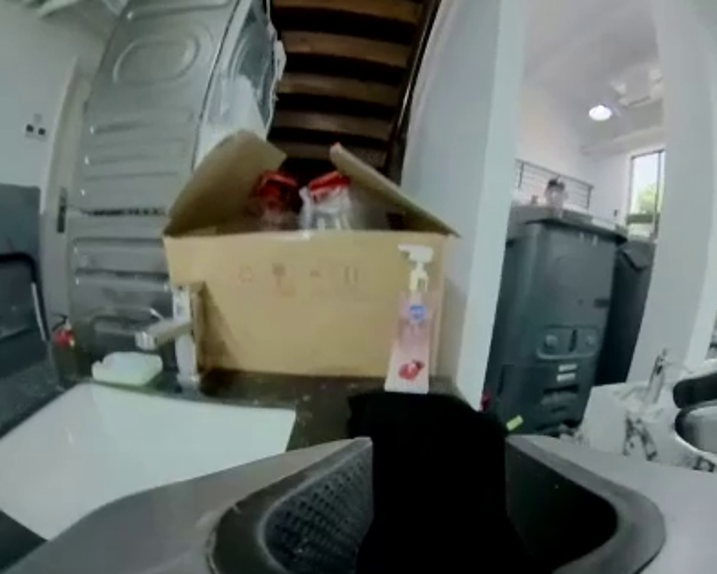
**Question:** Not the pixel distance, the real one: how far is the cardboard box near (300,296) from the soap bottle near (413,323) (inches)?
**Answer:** 7.8 inches

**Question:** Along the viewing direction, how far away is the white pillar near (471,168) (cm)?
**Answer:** 76.3 centimeters

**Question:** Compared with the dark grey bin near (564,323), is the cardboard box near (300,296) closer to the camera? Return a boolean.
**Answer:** true

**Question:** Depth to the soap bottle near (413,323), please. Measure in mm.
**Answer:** 437 millimeters

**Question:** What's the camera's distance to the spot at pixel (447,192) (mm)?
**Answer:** 981 millimeters

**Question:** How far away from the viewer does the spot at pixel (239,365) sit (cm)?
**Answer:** 53.6 centimeters

